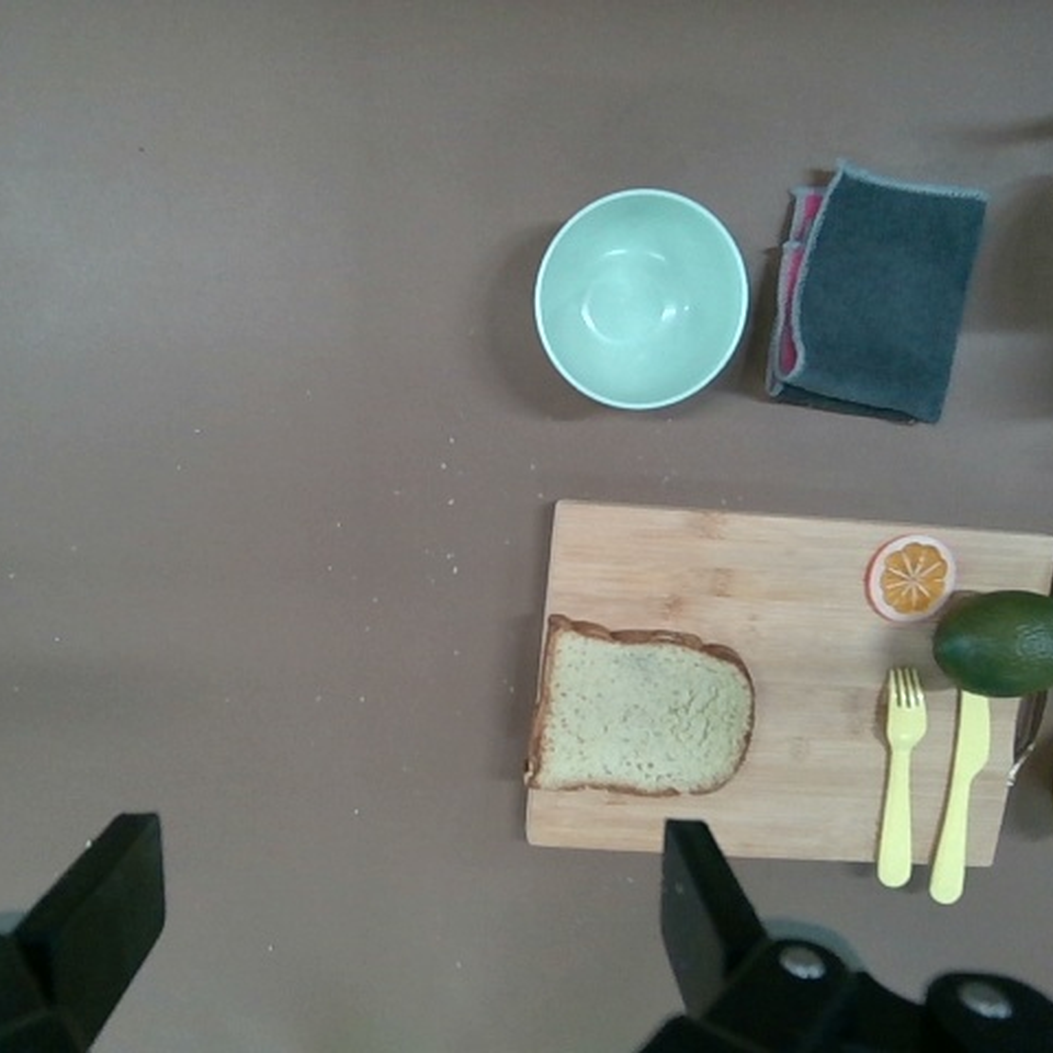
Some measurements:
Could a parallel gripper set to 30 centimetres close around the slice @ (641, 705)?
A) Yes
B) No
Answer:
A
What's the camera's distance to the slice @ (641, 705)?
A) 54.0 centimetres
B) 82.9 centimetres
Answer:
A
